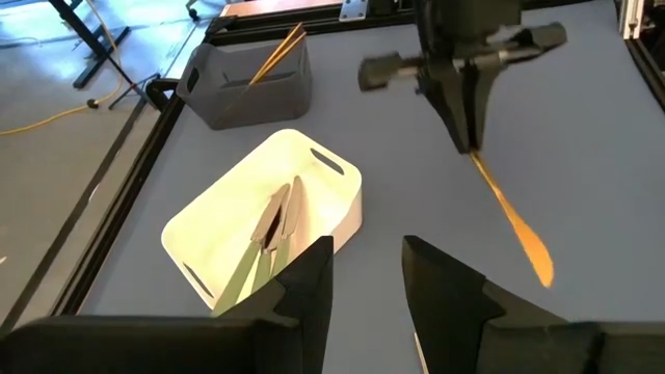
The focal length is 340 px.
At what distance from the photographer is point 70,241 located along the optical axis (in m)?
1.63

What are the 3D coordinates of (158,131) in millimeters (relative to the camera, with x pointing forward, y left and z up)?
(565, 299, 100)

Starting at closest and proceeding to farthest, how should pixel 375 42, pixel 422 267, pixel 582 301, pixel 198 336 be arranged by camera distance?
pixel 198 336, pixel 422 267, pixel 582 301, pixel 375 42

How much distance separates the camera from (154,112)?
2.11 meters

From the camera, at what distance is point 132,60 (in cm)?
254.4

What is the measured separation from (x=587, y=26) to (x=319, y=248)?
65.1 centimetres

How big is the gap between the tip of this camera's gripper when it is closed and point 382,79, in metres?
0.22

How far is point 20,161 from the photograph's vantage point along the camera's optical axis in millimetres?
2078

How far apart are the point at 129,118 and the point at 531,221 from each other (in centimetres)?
237.0

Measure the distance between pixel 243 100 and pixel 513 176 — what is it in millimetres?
381

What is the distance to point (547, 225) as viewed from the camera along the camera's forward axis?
0.36m

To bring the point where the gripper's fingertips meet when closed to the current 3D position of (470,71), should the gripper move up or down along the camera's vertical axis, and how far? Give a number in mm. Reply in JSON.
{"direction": "up", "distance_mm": 125}

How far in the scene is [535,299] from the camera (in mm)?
325

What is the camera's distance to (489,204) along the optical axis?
1.277ft

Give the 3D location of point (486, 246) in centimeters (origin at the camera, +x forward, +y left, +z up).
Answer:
(36.3, -16.3, -6.0)

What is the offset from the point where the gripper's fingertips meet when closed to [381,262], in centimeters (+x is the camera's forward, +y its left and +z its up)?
(26.6, -4.1, -6.1)

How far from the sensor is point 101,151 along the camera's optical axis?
1.99m

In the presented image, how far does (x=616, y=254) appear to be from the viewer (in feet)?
1.09

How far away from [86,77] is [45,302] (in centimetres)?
179.6

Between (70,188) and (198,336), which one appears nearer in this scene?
(198,336)

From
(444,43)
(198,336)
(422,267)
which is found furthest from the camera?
(444,43)

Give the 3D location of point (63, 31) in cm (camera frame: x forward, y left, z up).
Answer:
(303.4, 247.6, 145.1)

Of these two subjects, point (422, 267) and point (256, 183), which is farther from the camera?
point (256, 183)

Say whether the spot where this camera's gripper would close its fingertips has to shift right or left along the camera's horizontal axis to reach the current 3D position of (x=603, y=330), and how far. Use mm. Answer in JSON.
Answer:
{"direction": "right", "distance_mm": 19}

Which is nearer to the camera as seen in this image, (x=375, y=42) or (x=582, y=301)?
(x=582, y=301)

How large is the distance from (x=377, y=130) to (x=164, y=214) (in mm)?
328

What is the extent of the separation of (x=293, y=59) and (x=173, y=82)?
236 mm
